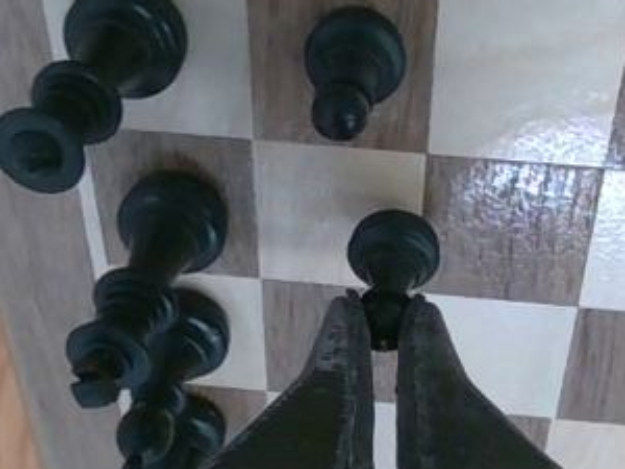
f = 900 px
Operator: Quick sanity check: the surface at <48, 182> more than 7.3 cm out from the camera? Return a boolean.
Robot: true
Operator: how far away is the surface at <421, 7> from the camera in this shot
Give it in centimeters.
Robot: approx. 13.5 cm
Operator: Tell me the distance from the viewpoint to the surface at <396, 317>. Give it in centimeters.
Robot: approx. 13.3 cm
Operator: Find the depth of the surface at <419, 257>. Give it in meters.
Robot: approx. 0.156 m
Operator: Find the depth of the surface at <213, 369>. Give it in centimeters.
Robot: approx. 18.2 cm
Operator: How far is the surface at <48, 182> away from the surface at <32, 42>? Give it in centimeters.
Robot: approx. 4.2 cm
